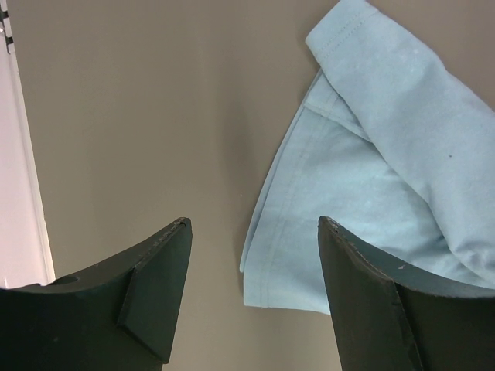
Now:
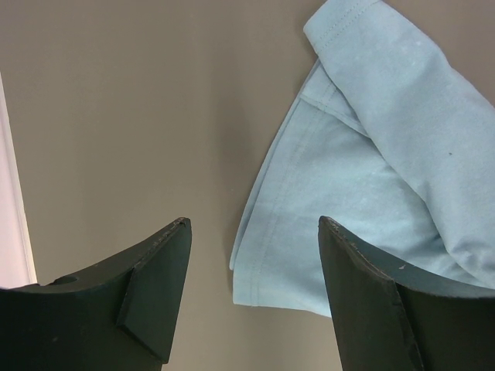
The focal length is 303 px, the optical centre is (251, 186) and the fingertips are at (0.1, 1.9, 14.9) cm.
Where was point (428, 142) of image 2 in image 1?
[428, 145]
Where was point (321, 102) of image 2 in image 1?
[324, 110]
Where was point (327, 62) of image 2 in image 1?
[329, 71]
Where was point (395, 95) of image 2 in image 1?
[395, 101]
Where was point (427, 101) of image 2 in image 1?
[426, 106]
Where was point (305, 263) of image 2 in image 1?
[312, 265]
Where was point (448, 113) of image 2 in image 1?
[446, 117]
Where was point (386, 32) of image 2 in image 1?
[384, 42]
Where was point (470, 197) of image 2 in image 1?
[471, 198]
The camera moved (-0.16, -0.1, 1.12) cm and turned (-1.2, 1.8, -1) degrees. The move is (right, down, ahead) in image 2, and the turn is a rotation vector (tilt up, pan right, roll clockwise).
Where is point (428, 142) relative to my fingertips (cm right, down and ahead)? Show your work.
In image 1: (428, 145)
Lens distortion: small
Corrected for the turn = (428, 145) rotated by (1.2, -1.8, 1) degrees = (417, 142)
Shift in x = 417 - 428 = -11 px
Pixels from centre = 417 - 251 = 166 px
Depth = (focal length * move right - pixels from centre * move ahead) / shift = (303 * (-0.16) - 166 * 1.12) / (-11) = (-48.48 - 185.92) / (-11) = -234.4 / (-11) = 21.3 cm
Right of the camera: about 12.6 cm
Down from the camera: about -3.1 cm
From the fingertips = (right, down, depth) - fingertips = (12.6, -3.1, 21.3) - (0.1, 1.9, 14.9) = (12.5, -5.0, 6.4) cm
If I closed now, would that point be between the fingertips? no
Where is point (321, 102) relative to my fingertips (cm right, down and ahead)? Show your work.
In image 1: (324, 110)
Lens distortion: small
Corrected for the turn = (324, 110) rotated by (1.2, -1.8, 1) degrees = (316, 105)
Shift in x = 316 - 321 = -5 px, too small to triangulate
Estimated depth: about 23.8 cm
Right of the camera = (x - centre x) * depth / focal length = (321 - 251) * 23.8 / 303 = 5.5 cm
Down from the camera = (y - centre y) * depth / focal length = (102 - 186) * 23.8 / 303 = -6.6 cm
From the fingertips = (right, down, depth) - fingertips = (5.5, -6.6, 23.8) - (0.1, 1.9, 14.9) = (5.4, -8.5, 8.9) cm
If I closed now, would that point be between the fingertips? no
